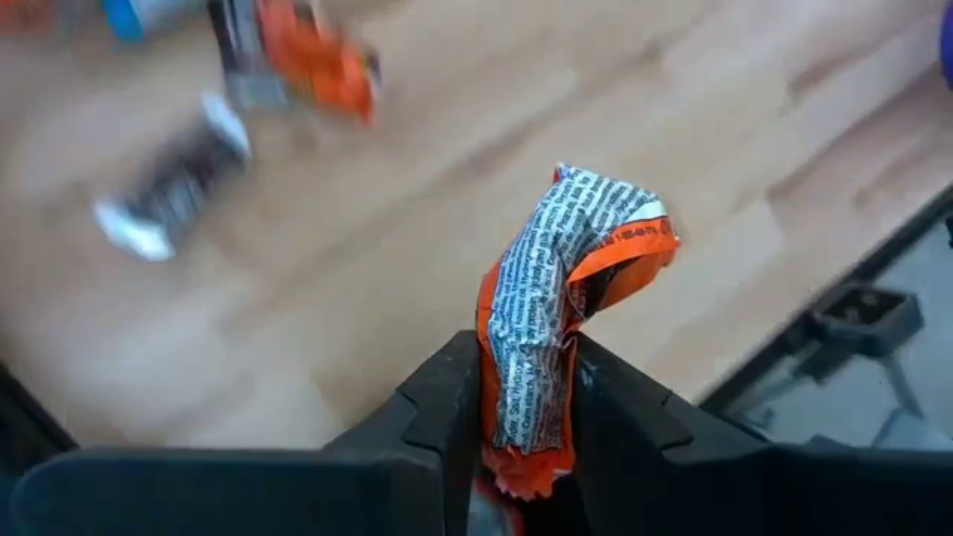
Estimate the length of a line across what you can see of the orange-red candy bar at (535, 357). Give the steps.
Actual size ~ 6.1 cm
Edges: (484, 462), (621, 181)
Size in the image = sqrt((621 - 484)**2 + (462 - 181)**2) = 313 px
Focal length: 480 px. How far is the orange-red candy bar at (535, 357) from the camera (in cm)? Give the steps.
Depth = focal length * actual size / size in the image = 480 * 6.1 / 313 = 9.4 cm
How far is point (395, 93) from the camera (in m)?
0.267
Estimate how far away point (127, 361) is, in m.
0.239
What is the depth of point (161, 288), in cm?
24.1
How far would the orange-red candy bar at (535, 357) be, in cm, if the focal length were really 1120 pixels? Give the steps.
Depth = focal length * actual size / size in the image = 1120 * 6.1 / 313 = 21.8 cm
